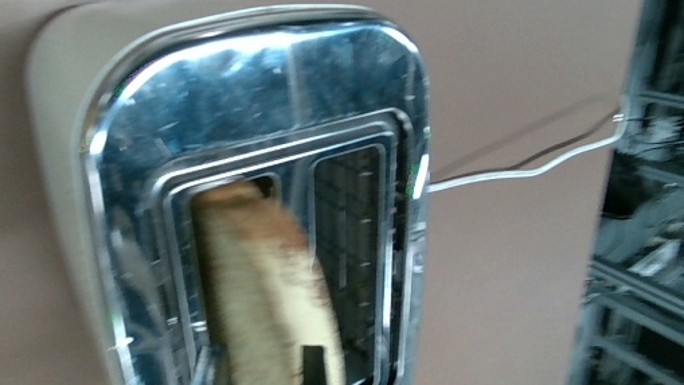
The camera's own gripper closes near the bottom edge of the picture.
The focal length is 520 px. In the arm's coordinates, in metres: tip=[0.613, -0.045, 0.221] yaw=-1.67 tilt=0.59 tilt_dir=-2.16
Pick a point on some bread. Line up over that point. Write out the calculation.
Bread: pixel (264, 283)
Going straight down, the gripper lands at: (215, 311)
Error right in the picture ~ 0.013 m
Error up in the picture ~ 0.015 m
Picture right, in the arm's axes = (cos(yaw), sin(yaw)) = (cos(-1.67), sin(-1.67)) = (-0.099, -0.995)
Picture up, in the arm's axes = (-sin(yaw), cos(yaw)) = (0.995, -0.099)
Move = error right * picture right + error up * picture up = 0.013 * (-0.099, -0.995) + 0.015 * (0.995, -0.099) = (0.014, -0.014) m
Goal = tip + move = (0.613, -0.045) + (0.014, -0.014) = (0.627, -0.059) m
Length of the move = sqrt(0.014**2 + (-0.014)**2) = 0.01980 m
Lined up to begin with (within 0.02 m)? 0.01980 < 0.02, so yes
